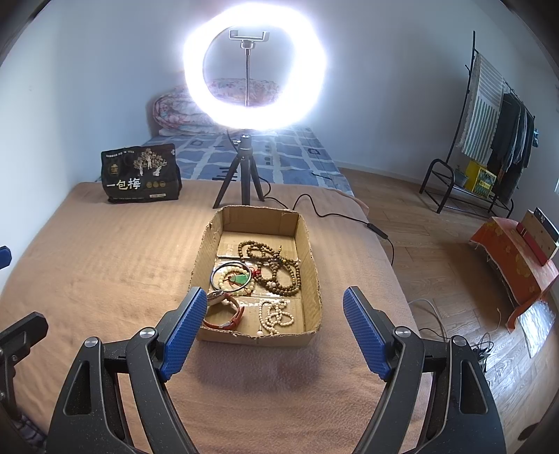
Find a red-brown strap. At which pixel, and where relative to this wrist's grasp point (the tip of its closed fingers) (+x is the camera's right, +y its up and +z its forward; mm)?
[224, 311], offset (-78, -84, 176)

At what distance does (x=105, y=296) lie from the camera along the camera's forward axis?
0.938 feet

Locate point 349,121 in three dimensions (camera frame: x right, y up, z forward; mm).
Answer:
(600, 891, 1505)

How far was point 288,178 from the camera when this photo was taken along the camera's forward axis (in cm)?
72.1

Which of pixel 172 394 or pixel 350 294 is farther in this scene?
pixel 172 394

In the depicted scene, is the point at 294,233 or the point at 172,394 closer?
the point at 172,394

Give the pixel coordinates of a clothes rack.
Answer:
(489,139)

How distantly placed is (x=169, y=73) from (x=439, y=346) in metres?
1.67

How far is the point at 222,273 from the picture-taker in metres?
0.36

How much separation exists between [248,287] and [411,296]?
0.78 metres

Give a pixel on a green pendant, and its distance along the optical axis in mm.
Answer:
(239, 279), 356 mm

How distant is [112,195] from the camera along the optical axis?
476mm

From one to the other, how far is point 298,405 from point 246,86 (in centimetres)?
52.2

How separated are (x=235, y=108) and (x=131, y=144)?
0.87 metres

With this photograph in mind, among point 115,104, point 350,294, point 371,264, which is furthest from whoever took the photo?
point 115,104

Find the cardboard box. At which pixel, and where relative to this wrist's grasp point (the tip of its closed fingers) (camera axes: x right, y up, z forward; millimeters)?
(310, 265), offset (56, -17, 209)

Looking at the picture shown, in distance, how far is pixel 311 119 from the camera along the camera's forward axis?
150.7 centimetres

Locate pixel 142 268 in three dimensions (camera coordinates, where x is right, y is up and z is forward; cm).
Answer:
(-25.2, -7.0, 35.1)

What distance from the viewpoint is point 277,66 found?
1.20 metres

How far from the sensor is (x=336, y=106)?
1432 mm

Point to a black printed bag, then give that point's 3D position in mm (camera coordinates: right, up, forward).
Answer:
(139, 174), at (-361, 153, 477)

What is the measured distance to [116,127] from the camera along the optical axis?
70.6 cm

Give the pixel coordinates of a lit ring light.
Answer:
(255, 73)
